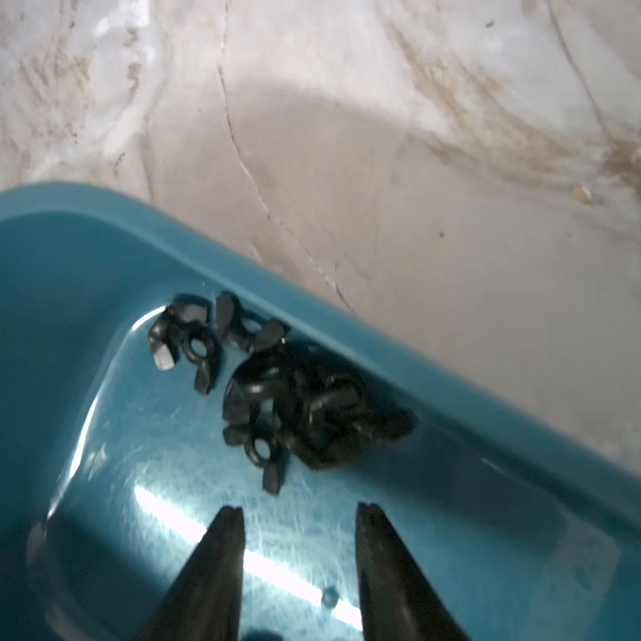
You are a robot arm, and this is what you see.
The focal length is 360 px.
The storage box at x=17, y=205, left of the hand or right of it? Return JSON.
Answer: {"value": "left"}
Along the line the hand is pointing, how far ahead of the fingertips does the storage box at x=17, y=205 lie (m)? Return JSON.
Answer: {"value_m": 0.016}
